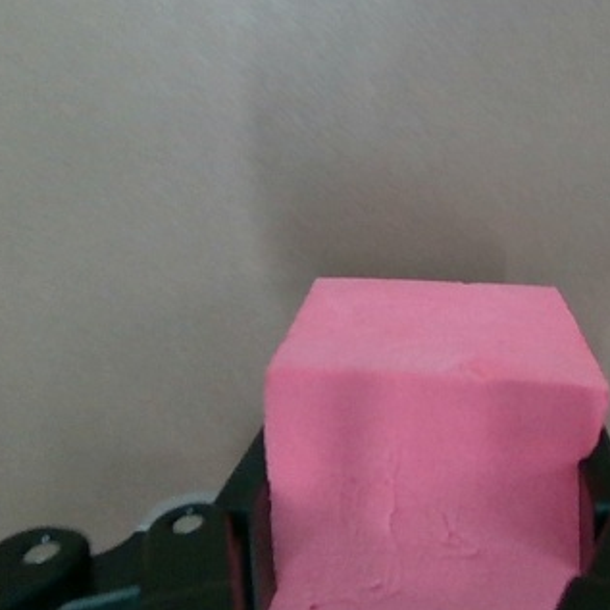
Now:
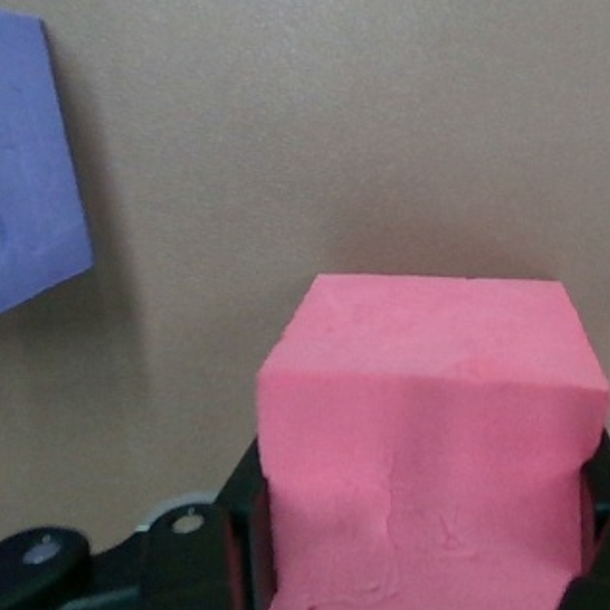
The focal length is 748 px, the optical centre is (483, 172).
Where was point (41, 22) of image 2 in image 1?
hidden
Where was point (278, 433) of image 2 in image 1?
moved
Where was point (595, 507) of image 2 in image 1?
on the gripper
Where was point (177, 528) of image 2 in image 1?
on the gripper
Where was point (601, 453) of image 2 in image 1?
on the gripper
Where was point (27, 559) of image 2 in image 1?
on the gripper
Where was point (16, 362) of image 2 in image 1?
out of view
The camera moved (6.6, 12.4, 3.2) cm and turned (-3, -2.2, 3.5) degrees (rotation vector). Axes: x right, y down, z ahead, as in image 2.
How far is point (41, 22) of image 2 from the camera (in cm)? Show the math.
Match in image 1: hidden, so can't triangulate
Estimated depth ≈ 17.0 cm
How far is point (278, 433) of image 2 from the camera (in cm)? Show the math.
Match in image 1: it moved, so can't triangulate
Estimated depth ≈ 12.3 cm
